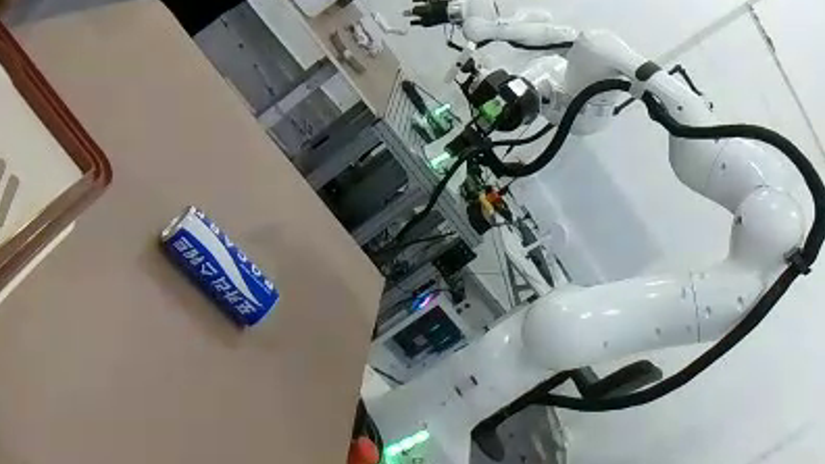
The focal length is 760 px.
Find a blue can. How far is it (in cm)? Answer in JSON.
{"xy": [194, 242], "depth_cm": 75.4}
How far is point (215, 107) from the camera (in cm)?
112.0
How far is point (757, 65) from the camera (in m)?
3.05
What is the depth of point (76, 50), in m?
0.76
